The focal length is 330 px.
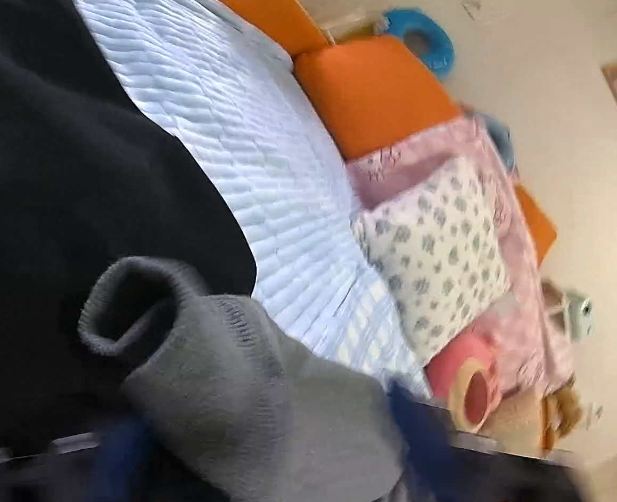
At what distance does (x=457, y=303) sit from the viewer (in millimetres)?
686

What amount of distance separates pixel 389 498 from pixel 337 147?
769 millimetres

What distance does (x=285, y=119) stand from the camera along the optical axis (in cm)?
54.0

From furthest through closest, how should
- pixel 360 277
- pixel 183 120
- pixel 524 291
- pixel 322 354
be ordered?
pixel 524 291 → pixel 360 277 → pixel 322 354 → pixel 183 120

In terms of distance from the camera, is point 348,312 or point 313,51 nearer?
point 348,312

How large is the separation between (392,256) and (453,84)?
0.858m

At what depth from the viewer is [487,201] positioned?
0.817 m

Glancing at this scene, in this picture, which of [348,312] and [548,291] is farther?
[548,291]

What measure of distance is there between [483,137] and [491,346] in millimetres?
609

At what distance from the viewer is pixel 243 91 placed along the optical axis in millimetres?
427

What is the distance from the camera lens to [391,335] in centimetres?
53.2

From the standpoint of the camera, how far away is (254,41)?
1.991 ft

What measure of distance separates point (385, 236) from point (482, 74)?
3.019 ft

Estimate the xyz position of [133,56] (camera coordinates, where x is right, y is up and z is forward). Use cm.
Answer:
(-15.2, 18.7, 23.2)

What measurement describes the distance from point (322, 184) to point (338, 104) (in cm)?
33.9

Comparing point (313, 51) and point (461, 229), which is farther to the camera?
point (313, 51)

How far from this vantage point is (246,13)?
1.883ft

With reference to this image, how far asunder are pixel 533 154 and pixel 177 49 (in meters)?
1.243

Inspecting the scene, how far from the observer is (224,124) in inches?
13.12

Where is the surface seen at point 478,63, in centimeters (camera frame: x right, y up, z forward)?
(66.6, 73.6, 98.7)

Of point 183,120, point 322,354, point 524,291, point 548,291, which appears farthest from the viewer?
point 548,291

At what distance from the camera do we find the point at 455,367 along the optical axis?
2.425 ft

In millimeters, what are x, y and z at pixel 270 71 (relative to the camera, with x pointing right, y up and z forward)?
(-68, 377, 605)
